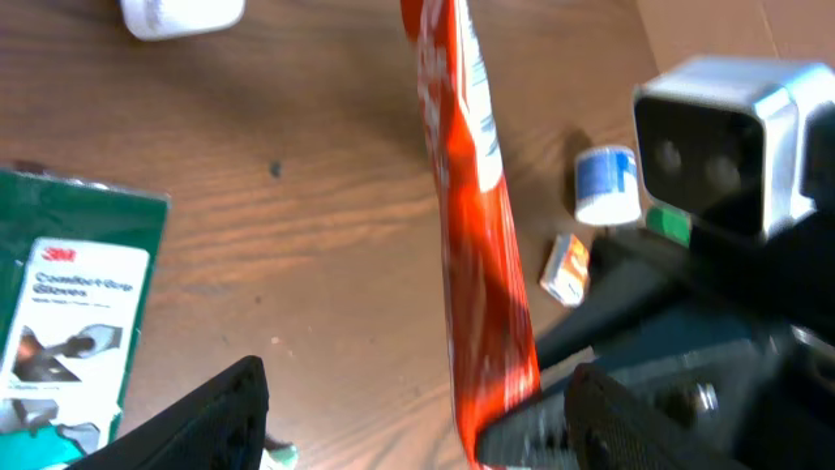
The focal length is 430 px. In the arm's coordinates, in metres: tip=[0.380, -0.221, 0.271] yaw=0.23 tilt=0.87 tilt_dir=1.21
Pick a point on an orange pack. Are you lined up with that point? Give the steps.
Orange pack: at (493, 367)
Spot straight below the gripper: (217, 349)
Gap right in the image ≈ 0.027 m
Gap up in the image ≈ 0.003 m
Image right, in the arm's axes = (cos(yaw), sin(yaw)) = (cos(0.23), sin(0.23)) = (0.974, 0.228)
Image up, in the arm's axes = (-sin(yaw), cos(yaw)) = (-0.228, 0.974)
Move = gap right × image right + gap up × image up = 0.027 × (0.974, 0.228) + 0.003 × (-0.228, 0.974) = (0.026, 0.009) m
Goal = tip + move = (0.380, -0.221) + (0.026, 0.009) = (0.406, -0.212) m
Distance to move = √(0.026² + 0.009²) = 0.028 m
Lined up (within 0.02 m)? 0.028 ≥ 0.02, so no
